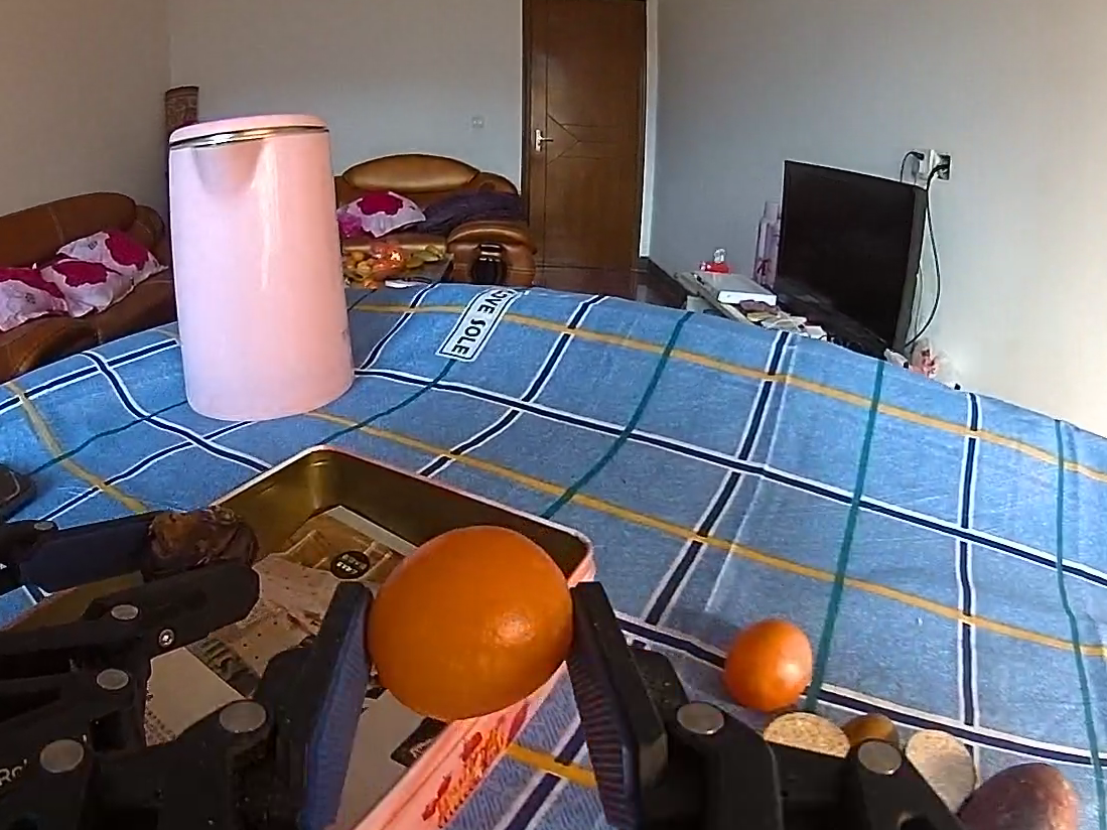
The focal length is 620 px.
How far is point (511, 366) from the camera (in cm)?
46.2
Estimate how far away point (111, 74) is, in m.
3.04
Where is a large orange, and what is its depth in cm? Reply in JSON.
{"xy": [470, 623], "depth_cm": 9.9}
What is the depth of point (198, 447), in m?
0.39
